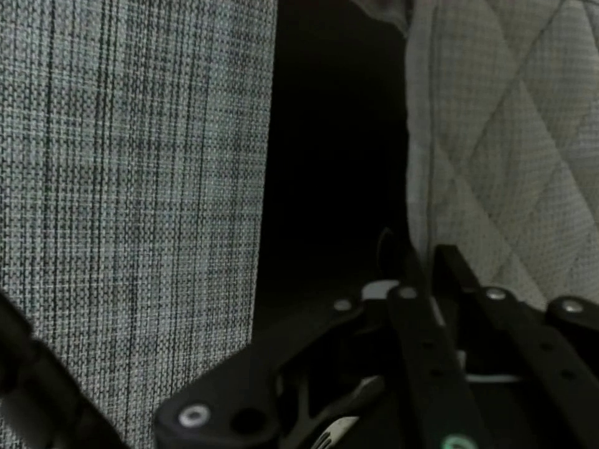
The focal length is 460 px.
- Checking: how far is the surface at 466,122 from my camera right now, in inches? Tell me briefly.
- The surface at 466,122 has a depth from the camera of 6.6 in.
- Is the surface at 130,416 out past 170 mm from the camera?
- Yes.
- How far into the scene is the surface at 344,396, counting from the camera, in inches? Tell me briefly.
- From the viewpoint of this photo, the surface at 344,396 is 4.8 in away.
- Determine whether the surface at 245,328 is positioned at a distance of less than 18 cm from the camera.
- No.
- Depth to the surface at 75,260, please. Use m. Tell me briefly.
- The estimated depth of the surface at 75,260 from the camera is 0.224 m.
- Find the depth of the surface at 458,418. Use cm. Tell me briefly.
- The depth of the surface at 458,418 is 7.2 cm.
